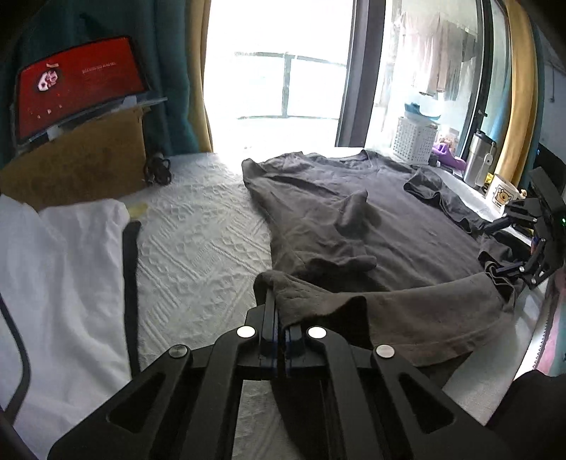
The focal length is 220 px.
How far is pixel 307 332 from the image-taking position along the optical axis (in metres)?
0.081

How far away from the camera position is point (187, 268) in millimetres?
194

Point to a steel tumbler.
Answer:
(478, 159)

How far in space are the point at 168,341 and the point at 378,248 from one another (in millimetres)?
230

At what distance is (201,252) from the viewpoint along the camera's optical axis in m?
0.211

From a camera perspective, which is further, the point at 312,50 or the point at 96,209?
the point at 312,50

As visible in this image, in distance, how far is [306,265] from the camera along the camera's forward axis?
0.573ft

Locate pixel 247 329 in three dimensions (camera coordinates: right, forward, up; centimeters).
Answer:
(-1.4, 8.1, -3.8)

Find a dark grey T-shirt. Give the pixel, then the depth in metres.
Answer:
[389,219], 0.279 metres

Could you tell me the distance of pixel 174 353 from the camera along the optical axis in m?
0.064

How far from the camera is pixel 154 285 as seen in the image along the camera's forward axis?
0.172 meters

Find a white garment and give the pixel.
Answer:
(64,265)

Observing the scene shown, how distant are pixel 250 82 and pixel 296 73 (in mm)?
424

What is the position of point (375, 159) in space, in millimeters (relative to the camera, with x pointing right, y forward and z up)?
(224, 459, 178)

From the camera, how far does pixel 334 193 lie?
312 millimetres

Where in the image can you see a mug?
[502, 195]

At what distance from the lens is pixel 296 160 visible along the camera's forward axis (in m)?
0.397

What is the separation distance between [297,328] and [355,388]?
0.042 m

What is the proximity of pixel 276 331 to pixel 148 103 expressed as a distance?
338 mm

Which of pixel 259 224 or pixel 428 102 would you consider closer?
pixel 259 224

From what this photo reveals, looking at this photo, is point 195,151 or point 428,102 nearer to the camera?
point 195,151

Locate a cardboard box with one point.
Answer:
[81,159]

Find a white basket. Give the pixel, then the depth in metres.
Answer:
(414,140), 0.456 metres
